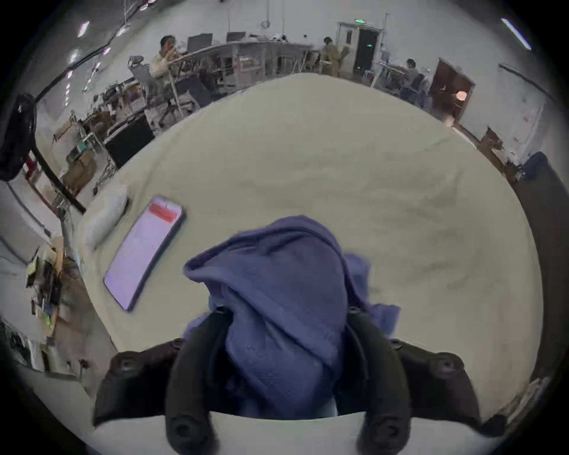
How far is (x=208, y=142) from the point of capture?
29.6cm

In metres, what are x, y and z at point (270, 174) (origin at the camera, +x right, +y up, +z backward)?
(-0.022, 0.078, -0.240)

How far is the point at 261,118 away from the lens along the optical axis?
0.35m

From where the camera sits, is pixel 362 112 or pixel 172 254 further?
pixel 362 112

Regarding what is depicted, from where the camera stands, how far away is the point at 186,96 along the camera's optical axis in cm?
146.1

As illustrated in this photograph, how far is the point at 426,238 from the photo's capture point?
0.19 meters

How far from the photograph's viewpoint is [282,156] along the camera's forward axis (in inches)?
10.45

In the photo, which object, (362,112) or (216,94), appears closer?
(362,112)

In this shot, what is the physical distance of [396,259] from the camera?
0.576 feet

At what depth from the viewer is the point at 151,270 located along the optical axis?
169mm

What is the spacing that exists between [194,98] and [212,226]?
6.923 ft

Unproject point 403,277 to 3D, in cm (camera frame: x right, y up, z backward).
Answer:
(14.2, -5.9, -16.4)

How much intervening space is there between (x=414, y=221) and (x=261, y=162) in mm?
255

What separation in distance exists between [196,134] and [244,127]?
117 millimetres

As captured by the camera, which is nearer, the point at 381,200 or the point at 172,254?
the point at 172,254

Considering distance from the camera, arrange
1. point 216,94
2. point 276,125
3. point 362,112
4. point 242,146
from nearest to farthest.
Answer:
point 242,146 → point 276,125 → point 362,112 → point 216,94

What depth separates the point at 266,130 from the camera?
0.32 m

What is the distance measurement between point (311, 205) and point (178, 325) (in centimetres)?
21.4

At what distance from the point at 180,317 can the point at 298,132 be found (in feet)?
1.20

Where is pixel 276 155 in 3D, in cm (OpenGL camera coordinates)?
(-1.4, 12.3, -26.7)

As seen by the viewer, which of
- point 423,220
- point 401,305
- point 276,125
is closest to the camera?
point 401,305

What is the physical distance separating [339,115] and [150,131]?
137.9 cm

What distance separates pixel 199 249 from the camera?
18.0 cm
